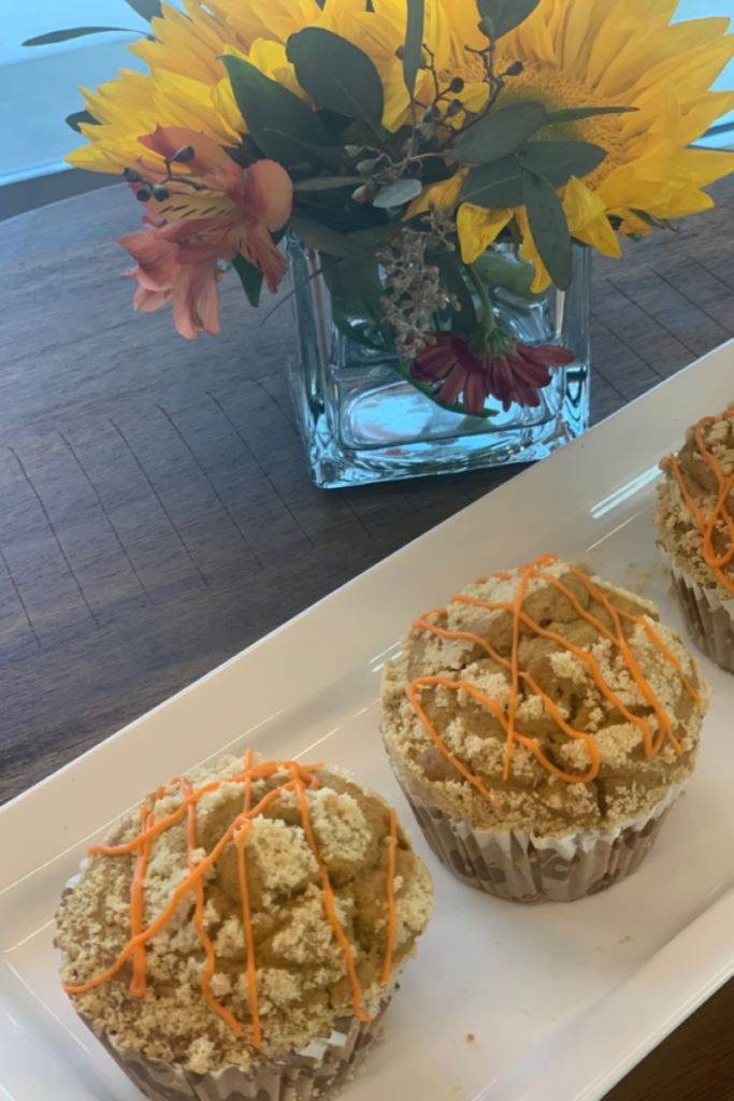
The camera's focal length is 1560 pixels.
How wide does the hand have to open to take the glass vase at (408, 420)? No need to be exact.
10 cm

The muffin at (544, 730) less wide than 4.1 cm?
No

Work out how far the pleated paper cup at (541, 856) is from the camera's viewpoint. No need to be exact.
41 cm

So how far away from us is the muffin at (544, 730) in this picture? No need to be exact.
41 cm

